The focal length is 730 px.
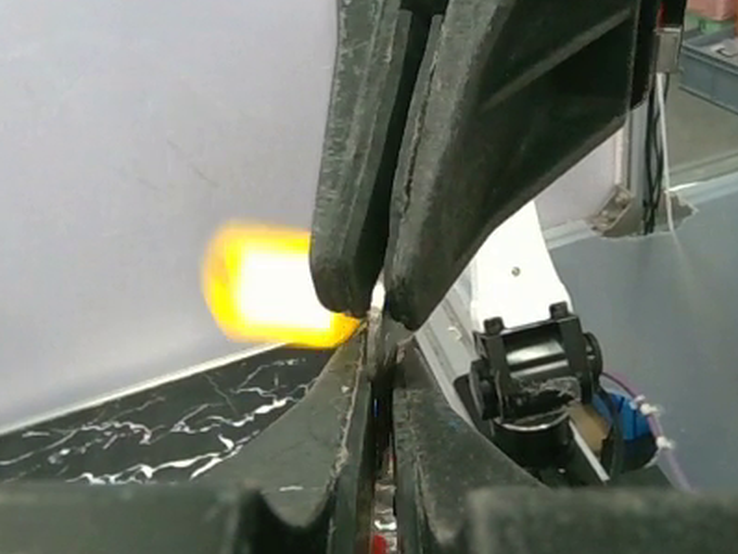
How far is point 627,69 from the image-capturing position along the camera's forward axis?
0.146 metres

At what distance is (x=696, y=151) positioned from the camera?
2.351 m

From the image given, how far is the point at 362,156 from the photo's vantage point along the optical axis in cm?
11.5

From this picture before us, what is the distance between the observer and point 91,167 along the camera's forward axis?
2.118 ft

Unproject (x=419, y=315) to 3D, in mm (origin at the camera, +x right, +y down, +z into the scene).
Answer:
(8, 6, 114)

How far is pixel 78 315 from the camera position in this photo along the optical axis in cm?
72.9

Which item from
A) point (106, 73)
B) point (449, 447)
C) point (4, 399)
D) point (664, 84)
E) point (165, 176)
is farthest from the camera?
point (4, 399)

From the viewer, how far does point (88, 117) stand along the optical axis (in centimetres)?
62.0

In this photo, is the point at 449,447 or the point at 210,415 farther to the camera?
the point at 210,415

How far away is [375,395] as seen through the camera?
0.122 m

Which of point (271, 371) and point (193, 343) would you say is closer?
point (271, 371)

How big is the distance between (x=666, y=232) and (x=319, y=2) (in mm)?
447

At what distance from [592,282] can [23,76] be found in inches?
21.97

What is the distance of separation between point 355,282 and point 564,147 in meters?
0.057

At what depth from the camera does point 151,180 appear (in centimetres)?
66.6

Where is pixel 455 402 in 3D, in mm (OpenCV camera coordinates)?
(77, 112, 649)

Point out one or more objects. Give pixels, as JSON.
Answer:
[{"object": "key", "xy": [266, 286]}]

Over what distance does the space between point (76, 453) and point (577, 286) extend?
517mm
